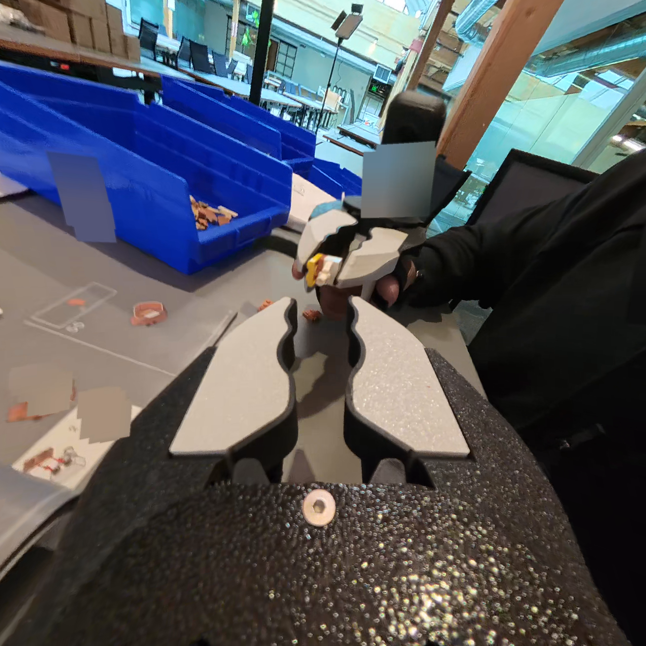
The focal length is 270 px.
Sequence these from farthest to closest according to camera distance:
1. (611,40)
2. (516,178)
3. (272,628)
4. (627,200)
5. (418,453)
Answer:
(611,40) → (516,178) → (627,200) → (418,453) → (272,628)

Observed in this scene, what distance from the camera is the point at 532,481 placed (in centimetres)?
5.7

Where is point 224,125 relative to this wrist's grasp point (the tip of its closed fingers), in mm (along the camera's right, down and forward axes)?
(-201, -393, 411)

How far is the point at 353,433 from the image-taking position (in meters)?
0.072

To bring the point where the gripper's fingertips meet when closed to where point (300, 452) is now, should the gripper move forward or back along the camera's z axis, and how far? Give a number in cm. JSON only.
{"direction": "forward", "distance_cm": 5.3}

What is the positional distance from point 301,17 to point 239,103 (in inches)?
249.03

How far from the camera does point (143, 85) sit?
217.9 cm

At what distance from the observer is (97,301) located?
0.759ft

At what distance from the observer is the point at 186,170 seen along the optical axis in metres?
0.437

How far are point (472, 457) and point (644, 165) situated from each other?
408 mm

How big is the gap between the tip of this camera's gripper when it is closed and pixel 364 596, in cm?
11.5

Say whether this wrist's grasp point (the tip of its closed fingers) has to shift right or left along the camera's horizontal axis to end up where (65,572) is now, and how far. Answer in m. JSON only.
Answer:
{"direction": "left", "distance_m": 0.042}

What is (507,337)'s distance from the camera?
0.331 meters

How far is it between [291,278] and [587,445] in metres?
0.338

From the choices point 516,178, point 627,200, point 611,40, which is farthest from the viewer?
point 611,40

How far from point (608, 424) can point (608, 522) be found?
7.0cm

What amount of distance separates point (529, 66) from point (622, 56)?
1.570 meters

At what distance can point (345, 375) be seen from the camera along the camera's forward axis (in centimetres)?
26.6

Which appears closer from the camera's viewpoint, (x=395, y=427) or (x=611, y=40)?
(x=395, y=427)

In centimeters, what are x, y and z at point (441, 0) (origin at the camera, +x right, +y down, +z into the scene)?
(172.7, -470.0, 394.6)

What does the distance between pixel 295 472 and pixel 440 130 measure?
27.1 cm

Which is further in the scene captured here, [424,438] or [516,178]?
[516,178]

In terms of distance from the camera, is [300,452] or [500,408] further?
[500,408]

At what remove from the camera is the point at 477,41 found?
421.4 centimetres

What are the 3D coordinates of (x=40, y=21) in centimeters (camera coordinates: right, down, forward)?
(-160.2, -170.9, 153.8)

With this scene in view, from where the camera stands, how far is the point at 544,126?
348.6 cm

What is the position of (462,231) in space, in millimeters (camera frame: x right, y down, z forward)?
(216, -141, 420)
